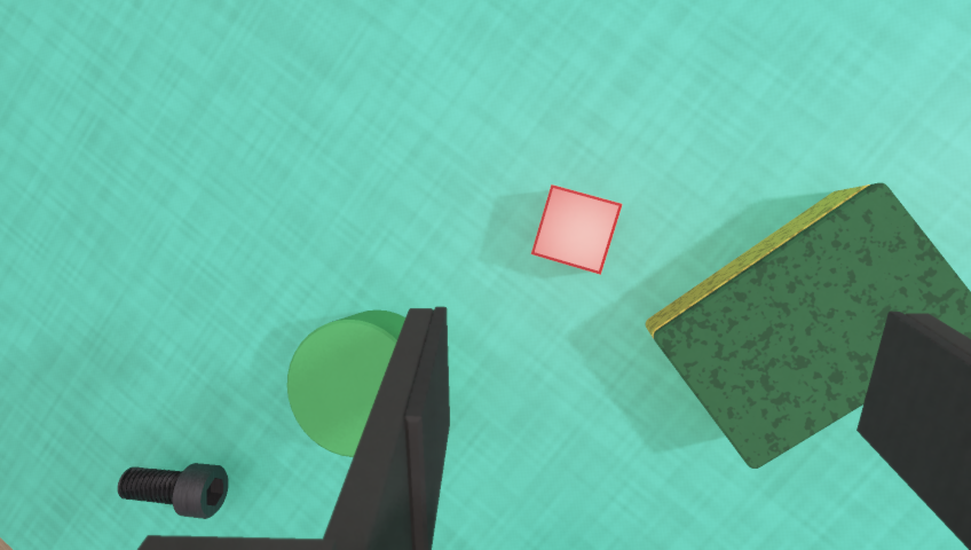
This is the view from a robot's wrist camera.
> can u tell if the bolt is left or right of gripper
left
> can u tell if the sponge at pixel (805, 319) is left or right of gripper
right
> can u tell if the cylinder is left or right of gripper
left
> can u tell if the surface at (850, 282) is left or right of gripper
right
